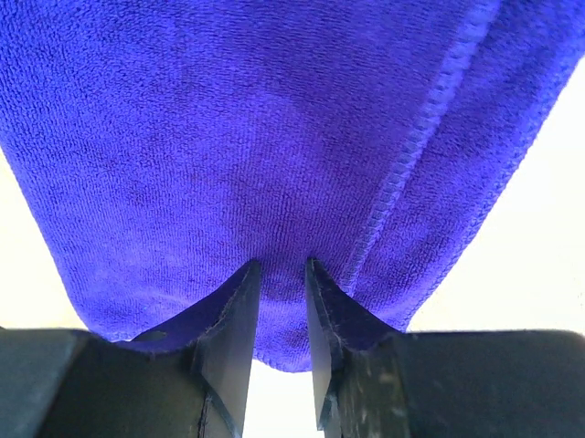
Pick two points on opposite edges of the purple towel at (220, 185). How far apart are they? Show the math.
True size: about 16.8 cm
Endpoints: (21, 185), (504, 185)
Apparent size = 504 - 21 = 483 px
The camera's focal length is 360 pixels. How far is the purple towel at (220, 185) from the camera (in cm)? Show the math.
Depth = focal length * true size / apparent size = 360 * 16.8 / 483 = 12.5 cm
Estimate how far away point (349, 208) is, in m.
0.124
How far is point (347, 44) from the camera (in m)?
0.093
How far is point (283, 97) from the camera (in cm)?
10.3
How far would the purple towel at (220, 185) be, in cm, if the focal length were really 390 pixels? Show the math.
Depth = focal length * true size / apparent size = 390 * 16.8 / 483 = 13.6 cm
